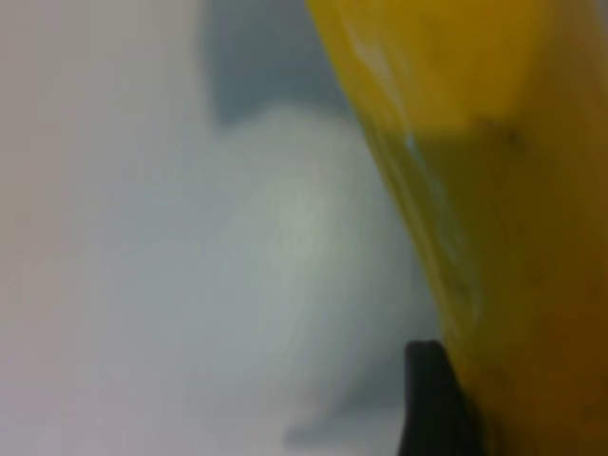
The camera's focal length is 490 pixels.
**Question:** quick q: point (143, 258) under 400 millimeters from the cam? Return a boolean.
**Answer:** True

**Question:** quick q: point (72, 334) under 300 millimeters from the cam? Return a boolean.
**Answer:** True

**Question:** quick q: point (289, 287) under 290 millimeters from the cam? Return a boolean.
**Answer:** True

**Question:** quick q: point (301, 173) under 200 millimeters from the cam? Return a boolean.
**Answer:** True

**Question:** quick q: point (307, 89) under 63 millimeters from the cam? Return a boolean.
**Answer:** False

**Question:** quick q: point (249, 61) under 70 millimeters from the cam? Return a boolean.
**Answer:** False

